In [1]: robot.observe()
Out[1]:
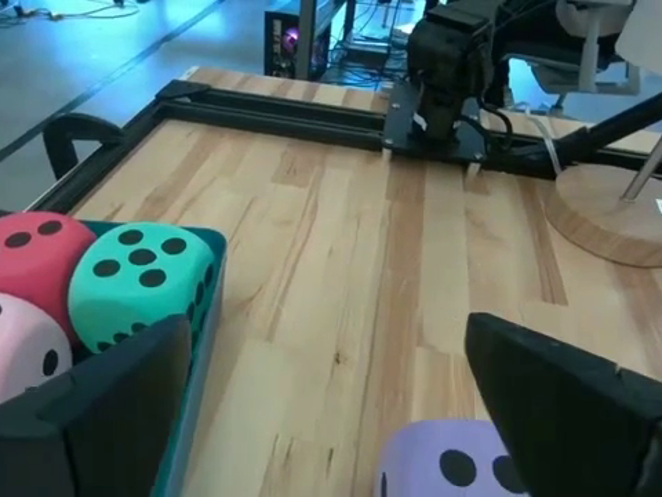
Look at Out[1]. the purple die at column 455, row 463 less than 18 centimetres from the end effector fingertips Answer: Yes.
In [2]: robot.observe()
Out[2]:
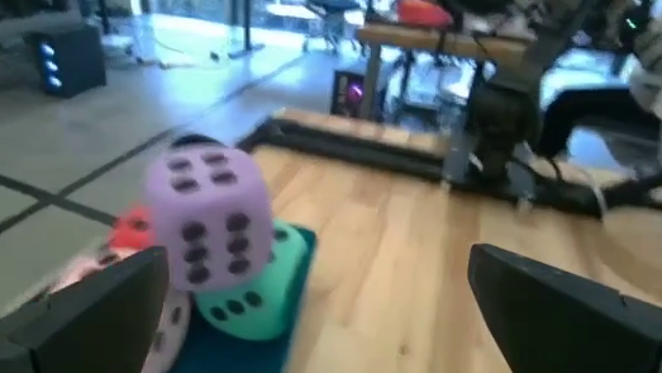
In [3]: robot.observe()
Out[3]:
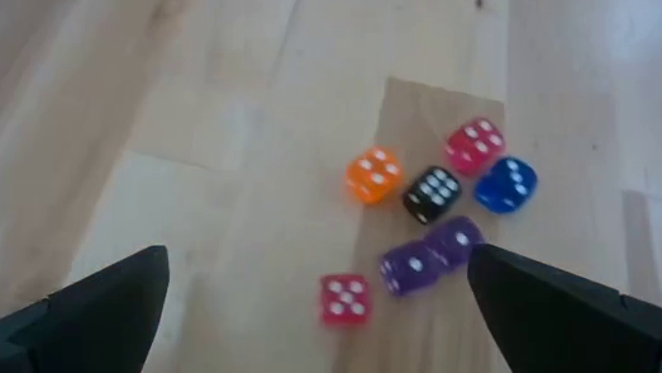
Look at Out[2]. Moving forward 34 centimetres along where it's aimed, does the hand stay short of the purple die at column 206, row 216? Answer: No.
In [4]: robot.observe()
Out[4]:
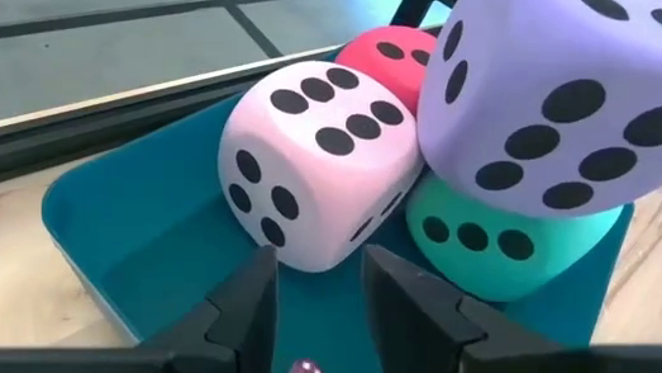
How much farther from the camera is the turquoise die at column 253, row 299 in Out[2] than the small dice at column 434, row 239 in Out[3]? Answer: 20.0 centimetres.
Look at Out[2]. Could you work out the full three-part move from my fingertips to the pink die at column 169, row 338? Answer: 10.2 centimetres left, 16.1 centimetres down, 16.0 centimetres forward.
